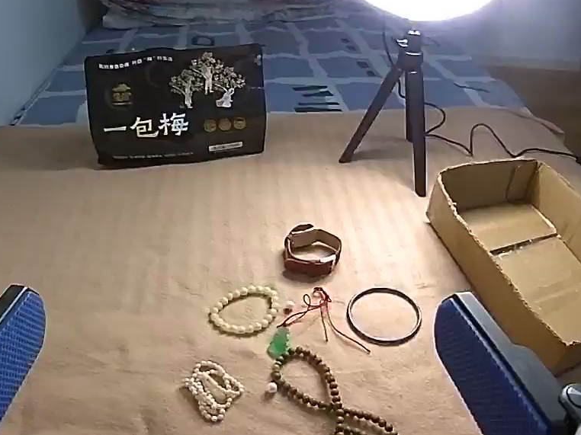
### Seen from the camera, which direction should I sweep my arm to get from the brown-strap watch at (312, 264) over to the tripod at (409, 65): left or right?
right

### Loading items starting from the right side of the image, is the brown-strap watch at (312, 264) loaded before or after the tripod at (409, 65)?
after

